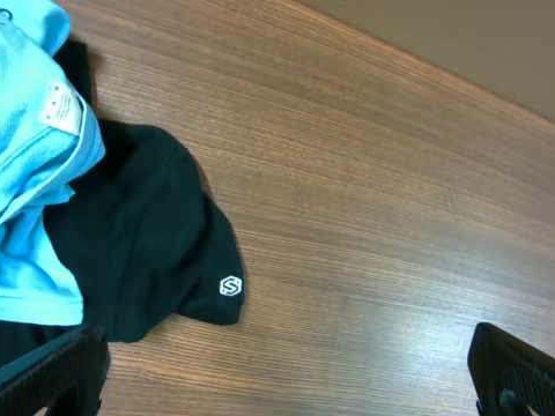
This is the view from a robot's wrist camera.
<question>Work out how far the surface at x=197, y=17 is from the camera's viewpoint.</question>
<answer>35.8 cm</answer>
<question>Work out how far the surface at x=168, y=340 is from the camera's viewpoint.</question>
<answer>31.3 cm</answer>
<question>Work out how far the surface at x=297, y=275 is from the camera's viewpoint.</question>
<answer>35.3 cm</answer>
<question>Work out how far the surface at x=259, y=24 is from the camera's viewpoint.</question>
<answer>37.6 cm</answer>
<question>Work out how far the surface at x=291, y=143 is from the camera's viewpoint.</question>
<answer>36.9 cm</answer>
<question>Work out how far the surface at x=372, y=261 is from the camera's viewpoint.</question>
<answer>37.7 cm</answer>
